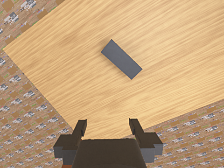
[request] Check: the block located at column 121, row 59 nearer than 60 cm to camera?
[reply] Yes
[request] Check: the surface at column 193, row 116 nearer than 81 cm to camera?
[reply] No
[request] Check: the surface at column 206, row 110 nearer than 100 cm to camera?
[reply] No
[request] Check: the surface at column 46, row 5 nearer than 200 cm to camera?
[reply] Yes
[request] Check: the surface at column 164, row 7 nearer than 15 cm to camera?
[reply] No
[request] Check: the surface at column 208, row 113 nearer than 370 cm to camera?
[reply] Yes
